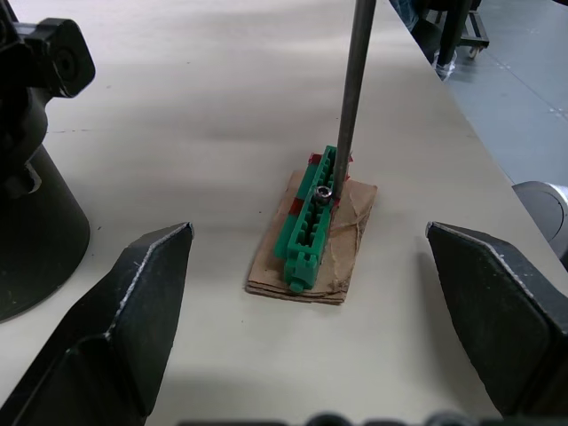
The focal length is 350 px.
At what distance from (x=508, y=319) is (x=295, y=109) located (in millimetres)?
117

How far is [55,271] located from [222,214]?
49mm

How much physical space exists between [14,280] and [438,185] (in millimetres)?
129

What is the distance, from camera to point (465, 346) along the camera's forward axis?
0.078 metres

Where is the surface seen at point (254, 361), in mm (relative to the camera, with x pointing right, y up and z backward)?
(-7, -35, -81)

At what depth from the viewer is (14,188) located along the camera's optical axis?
0.250 feet

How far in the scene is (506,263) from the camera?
6.9 centimetres

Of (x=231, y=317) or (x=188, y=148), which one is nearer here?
(x=231, y=317)

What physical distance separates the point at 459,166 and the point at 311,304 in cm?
8.0

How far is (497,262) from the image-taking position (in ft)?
0.228

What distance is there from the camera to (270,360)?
0.081 metres

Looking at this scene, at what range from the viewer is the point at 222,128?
14.5cm

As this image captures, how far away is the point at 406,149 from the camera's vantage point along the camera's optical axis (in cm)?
13.5

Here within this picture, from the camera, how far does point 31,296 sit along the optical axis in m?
0.090

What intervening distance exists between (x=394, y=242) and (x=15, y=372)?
4.03 inches

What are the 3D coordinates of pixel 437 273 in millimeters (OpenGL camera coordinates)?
(43, -18, -97)

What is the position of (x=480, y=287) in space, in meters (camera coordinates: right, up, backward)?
(0.042, -0.016, -0.073)

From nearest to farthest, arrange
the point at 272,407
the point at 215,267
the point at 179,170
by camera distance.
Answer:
1. the point at 272,407
2. the point at 215,267
3. the point at 179,170

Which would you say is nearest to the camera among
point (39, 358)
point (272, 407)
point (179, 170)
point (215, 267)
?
point (39, 358)

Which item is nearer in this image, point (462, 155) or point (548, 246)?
point (548, 246)

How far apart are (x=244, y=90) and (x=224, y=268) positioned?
0.099 meters

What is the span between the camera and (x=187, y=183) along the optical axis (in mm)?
123

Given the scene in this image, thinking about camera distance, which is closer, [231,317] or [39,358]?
[39,358]
